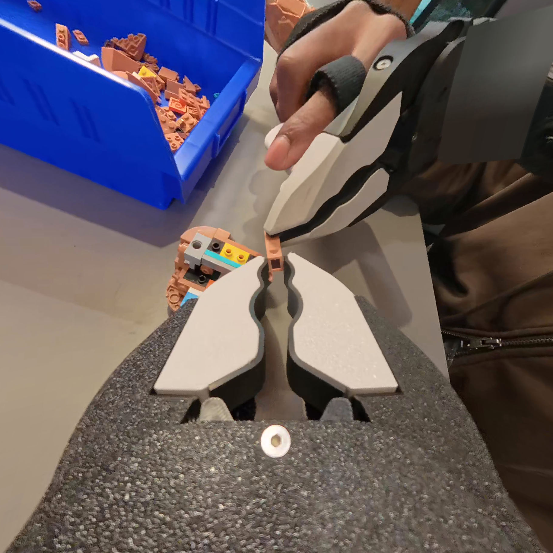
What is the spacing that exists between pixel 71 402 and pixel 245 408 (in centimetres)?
9.9

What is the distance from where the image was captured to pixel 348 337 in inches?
3.07

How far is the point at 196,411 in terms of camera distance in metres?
0.06

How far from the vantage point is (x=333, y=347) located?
0.07 m

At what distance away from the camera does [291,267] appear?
115 millimetres

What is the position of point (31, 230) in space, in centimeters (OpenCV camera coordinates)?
(-16.6, -3.1, 16.6)

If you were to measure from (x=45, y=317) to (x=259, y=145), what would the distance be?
25.1 cm

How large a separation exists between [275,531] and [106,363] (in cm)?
15.2

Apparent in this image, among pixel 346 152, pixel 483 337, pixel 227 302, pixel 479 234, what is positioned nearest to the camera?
pixel 227 302

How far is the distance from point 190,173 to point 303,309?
13.7 cm

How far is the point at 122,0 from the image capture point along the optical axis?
24.1cm

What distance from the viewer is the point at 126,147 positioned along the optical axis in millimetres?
147

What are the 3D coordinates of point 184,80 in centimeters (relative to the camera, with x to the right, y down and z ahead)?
(-10.1, -21.5, 26.7)

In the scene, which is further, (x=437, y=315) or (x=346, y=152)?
(x=437, y=315)

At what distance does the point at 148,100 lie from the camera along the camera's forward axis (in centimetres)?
11.5

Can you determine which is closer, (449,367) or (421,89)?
(421,89)

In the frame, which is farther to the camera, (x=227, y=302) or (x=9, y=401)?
(x=9, y=401)

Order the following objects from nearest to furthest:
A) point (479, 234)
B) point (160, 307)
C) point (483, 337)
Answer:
point (160, 307) → point (483, 337) → point (479, 234)

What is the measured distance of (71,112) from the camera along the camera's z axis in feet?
0.45

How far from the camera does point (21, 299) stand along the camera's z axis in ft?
0.49

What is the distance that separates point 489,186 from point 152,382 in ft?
1.30

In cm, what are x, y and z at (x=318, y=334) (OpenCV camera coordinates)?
(1.4, 1.9, 7.9)

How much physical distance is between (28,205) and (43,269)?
53 mm
